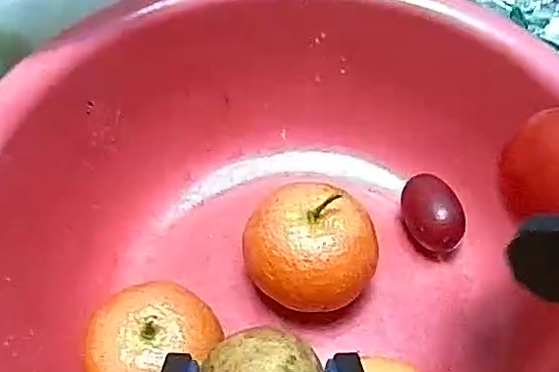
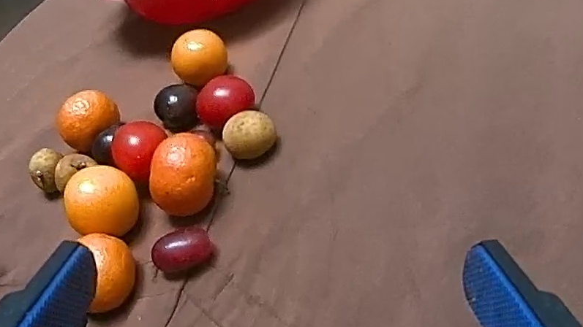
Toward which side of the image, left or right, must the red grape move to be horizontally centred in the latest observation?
right
